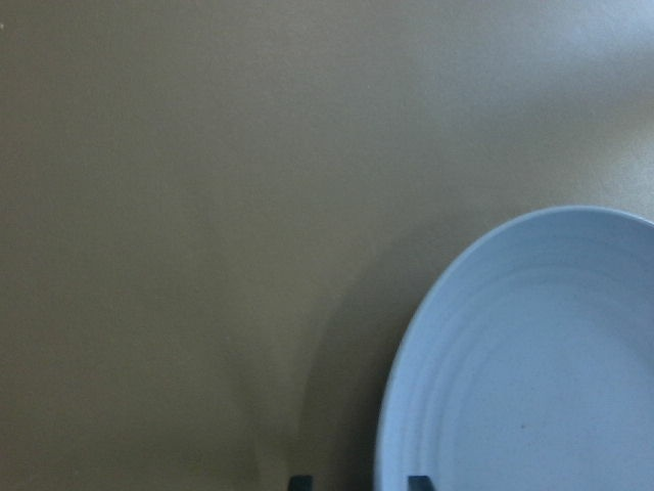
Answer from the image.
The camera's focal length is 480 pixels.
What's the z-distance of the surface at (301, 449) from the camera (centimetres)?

17.6 centimetres

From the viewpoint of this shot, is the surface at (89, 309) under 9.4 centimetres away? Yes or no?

no

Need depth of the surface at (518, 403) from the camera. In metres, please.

0.205 metres

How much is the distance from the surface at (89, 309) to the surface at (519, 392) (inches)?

7.0 inches

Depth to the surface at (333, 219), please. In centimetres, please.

20.4 centimetres

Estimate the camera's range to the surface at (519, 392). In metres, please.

0.207 metres

